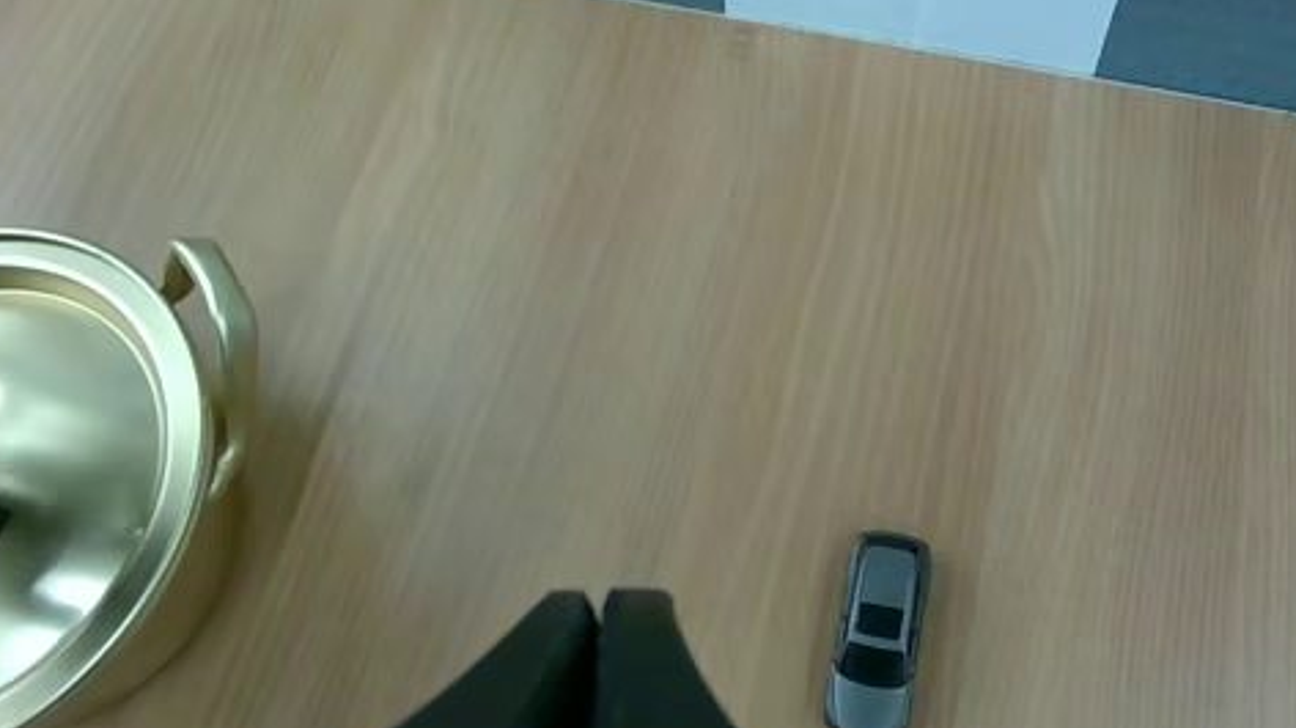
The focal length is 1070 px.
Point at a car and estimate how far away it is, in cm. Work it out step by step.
Pixel: (891, 564)
Opposite edges: (838, 632), (917, 644)
Span in pixels = √((917 − 838)² + (644 − 632)²) = 80 px
Actual span ≈ 2.5 cm
Distance = focal length × actual span / span in pixels = 1070 × 2.5 / 80 = 33.4 cm
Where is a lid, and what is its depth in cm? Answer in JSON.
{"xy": [23, 358], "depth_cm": 33.5}
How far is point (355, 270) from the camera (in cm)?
41.5
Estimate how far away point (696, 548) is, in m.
0.366
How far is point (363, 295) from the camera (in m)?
0.411
